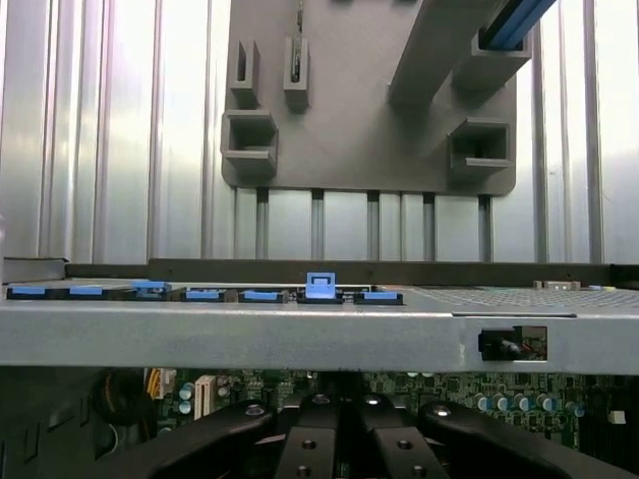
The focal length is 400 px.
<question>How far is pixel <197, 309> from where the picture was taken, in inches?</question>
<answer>I'd estimate 4.6 in.</answer>
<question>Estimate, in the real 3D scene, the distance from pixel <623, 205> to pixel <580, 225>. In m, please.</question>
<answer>Close to 0.034 m.</answer>
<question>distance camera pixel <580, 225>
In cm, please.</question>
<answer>The camera is 28.5 cm from pixel <580, 225>.</answer>
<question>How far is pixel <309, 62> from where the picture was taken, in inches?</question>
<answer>That's 11.2 in.</answer>
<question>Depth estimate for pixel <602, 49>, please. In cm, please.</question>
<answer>29.5 cm, roughly.</answer>
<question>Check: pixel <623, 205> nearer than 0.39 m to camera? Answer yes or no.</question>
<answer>Yes</answer>
